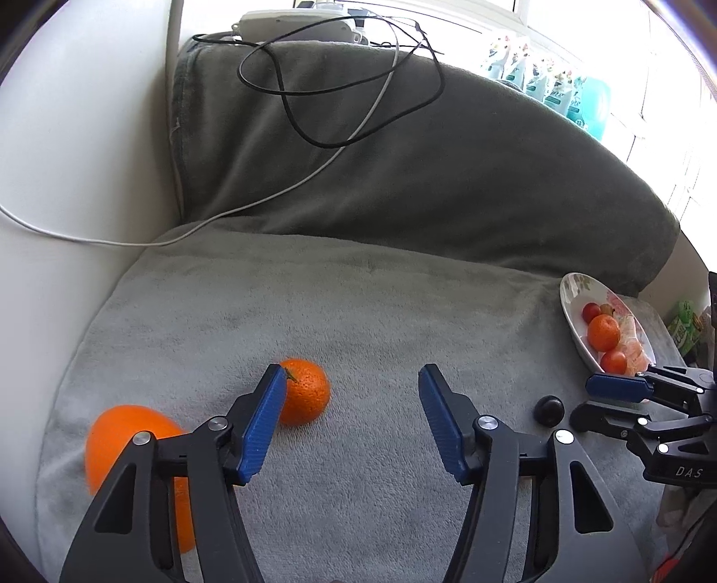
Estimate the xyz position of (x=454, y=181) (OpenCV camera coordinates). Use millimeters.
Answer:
(101, -117, 246)

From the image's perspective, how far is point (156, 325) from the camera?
164mm

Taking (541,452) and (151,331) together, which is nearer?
(541,452)

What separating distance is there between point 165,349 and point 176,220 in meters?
0.188

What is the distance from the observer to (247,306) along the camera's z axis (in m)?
0.192

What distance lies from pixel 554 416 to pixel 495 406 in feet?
0.160

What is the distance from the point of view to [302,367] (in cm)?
13.9

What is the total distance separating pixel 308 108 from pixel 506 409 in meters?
0.290

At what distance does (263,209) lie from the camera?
0.279 metres

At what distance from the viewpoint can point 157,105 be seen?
169mm

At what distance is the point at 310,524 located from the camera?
0.099 metres

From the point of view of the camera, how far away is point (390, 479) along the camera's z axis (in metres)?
0.123

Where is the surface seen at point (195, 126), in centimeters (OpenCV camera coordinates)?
(-15.4, -16.7, 19.7)

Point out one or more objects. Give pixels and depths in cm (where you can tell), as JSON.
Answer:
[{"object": "grey fleece blanket", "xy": [359, 296], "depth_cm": 21.4}, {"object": "big smooth orange", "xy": [112, 441]}]

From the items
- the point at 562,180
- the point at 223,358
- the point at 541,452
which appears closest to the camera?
the point at 541,452

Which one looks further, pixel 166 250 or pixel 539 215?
pixel 539 215

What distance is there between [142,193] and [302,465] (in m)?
0.270

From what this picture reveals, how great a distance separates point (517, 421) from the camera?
0.152 metres
